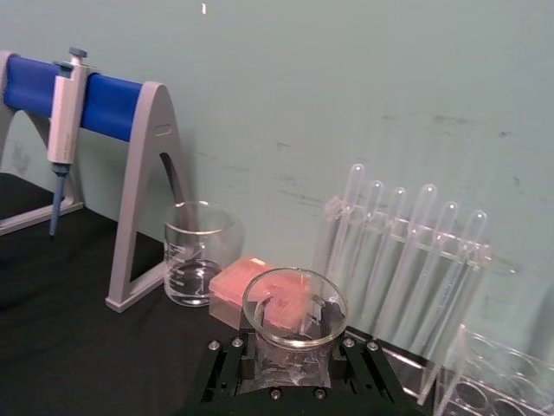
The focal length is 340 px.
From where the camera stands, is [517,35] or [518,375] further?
[518,375]

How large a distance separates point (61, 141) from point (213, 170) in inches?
7.47

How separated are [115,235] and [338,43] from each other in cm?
46.8

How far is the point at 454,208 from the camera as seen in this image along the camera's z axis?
350 millimetres

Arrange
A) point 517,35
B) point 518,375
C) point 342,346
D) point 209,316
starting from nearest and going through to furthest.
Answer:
point 342,346
point 517,35
point 518,375
point 209,316

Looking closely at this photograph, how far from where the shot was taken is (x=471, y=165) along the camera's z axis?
33.4cm

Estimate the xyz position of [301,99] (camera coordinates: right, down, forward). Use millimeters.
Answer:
(31, -126, 395)

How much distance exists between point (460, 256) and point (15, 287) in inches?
21.12

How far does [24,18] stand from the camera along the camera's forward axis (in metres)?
0.57

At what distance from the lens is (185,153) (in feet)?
1.65

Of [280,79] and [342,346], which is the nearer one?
[342,346]

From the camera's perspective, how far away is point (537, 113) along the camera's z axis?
297mm

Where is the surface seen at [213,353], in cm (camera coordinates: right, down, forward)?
(-2.4, 5.8, 13.5)

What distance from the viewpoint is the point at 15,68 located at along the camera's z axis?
47.2 centimetres

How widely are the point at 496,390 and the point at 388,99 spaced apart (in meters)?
0.33

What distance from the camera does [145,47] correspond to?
0.48 meters

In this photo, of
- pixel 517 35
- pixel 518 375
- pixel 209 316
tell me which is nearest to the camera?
pixel 517 35

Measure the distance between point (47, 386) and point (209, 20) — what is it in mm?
437

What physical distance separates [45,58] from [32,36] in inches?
1.62

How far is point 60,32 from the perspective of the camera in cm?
54.6

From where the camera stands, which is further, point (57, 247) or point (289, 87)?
point (57, 247)

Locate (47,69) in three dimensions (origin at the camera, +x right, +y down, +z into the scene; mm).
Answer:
(-302, -183, 447)

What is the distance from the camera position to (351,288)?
1.451 feet
